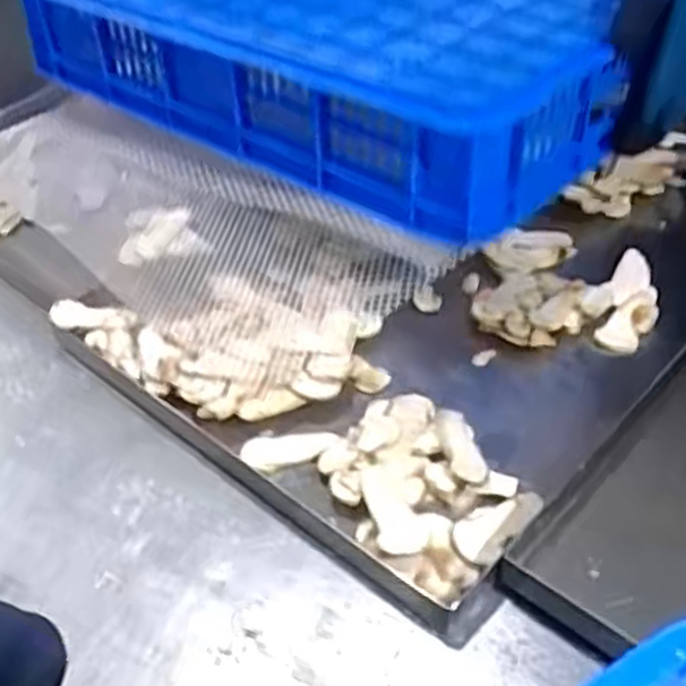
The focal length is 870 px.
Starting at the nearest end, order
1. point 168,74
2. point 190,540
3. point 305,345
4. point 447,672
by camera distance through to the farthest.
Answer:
point 447,672
point 190,540
point 305,345
point 168,74

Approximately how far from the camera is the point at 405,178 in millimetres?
624

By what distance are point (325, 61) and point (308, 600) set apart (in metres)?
0.38

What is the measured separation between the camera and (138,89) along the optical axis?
30.99 inches

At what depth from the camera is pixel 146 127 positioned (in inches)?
32.01

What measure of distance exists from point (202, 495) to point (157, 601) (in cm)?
8.3

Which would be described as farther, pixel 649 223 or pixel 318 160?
pixel 649 223

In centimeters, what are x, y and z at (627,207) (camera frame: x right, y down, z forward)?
(25.2, -12.0, 78.1)

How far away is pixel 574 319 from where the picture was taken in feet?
2.23

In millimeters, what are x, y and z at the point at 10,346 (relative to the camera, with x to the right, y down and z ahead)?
(-282, 3, 728)

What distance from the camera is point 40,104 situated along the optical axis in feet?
3.12

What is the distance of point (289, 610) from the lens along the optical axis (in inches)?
21.23

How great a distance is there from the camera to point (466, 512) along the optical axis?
57.2 centimetres

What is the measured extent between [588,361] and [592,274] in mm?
91

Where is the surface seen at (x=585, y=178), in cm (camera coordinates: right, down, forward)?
(20.7, -14.1, 75.2)

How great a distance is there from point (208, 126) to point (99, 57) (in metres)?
0.15

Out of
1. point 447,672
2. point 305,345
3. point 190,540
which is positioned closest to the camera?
point 447,672

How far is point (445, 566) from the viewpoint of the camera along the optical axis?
0.53 metres

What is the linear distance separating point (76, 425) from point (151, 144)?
290 millimetres

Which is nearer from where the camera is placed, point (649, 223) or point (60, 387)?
point (60, 387)

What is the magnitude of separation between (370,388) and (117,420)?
0.647 feet

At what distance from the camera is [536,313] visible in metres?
0.68

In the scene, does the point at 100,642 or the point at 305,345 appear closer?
the point at 100,642
